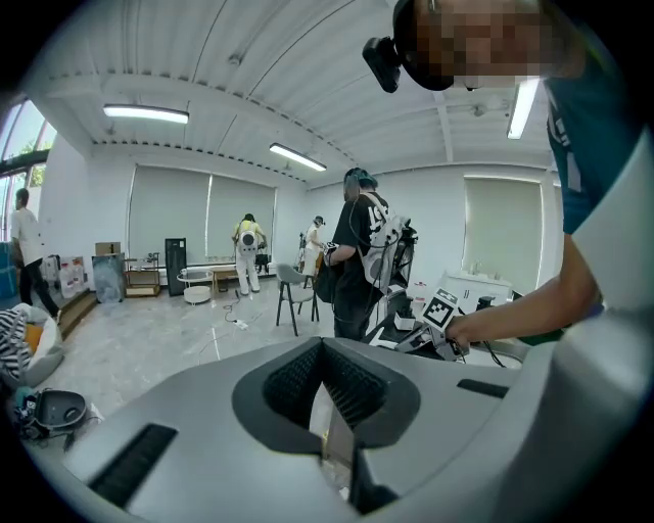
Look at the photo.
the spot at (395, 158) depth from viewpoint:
260.9 cm
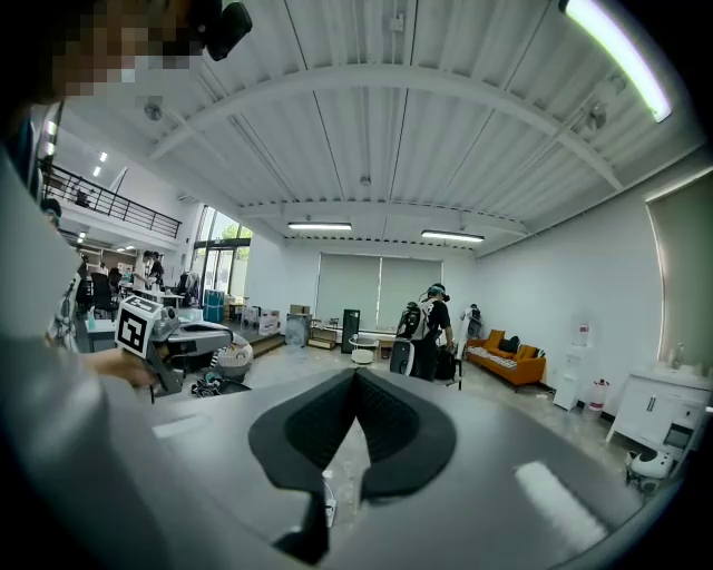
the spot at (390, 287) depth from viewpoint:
455.5 cm
